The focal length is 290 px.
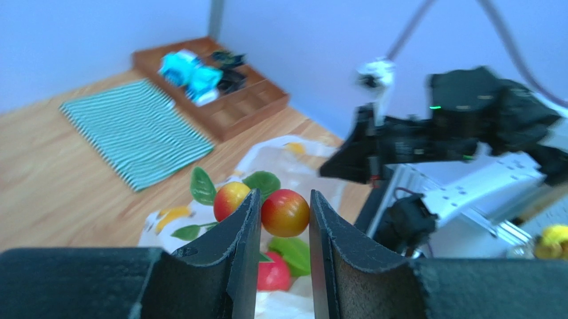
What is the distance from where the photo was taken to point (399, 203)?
55.5 centimetres

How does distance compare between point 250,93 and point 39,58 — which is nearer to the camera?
point 39,58

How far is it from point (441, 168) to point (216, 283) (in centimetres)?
89.9

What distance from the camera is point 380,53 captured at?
2.411 ft

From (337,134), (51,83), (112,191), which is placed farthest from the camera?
(337,134)

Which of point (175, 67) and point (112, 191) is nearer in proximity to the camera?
point (112, 191)

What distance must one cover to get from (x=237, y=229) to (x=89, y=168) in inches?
23.01

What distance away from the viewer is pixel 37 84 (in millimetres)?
597

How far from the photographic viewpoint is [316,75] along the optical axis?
2.777 feet

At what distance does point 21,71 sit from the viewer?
0.559 meters

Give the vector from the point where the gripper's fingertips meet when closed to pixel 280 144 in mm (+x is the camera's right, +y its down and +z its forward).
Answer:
(-11, -47, 304)

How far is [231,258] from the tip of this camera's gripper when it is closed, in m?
0.117

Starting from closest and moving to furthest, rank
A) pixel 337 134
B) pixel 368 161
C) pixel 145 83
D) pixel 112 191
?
pixel 368 161
pixel 112 191
pixel 145 83
pixel 337 134

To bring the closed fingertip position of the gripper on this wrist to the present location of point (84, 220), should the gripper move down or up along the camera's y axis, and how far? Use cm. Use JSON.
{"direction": "down", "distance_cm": 8.0}

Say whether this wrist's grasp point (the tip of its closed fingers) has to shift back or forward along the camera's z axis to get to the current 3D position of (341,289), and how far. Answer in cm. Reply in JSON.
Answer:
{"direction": "back", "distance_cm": 11.8}

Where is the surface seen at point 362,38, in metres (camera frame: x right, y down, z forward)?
(0.193, -0.320, 0.738)

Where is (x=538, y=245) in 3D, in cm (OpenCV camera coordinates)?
(61.0, 20.3, 69.4)

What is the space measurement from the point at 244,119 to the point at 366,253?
2.166ft

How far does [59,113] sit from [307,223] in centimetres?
72.2

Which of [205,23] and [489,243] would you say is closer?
[489,243]

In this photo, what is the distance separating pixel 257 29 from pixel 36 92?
0.575 m

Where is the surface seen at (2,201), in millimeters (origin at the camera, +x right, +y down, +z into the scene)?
(-465, 64, 465)

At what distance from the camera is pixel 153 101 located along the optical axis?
702mm

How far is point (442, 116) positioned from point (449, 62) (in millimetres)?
474

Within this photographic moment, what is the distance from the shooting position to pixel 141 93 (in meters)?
0.708

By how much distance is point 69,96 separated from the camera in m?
0.647

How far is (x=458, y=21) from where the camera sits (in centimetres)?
63.1
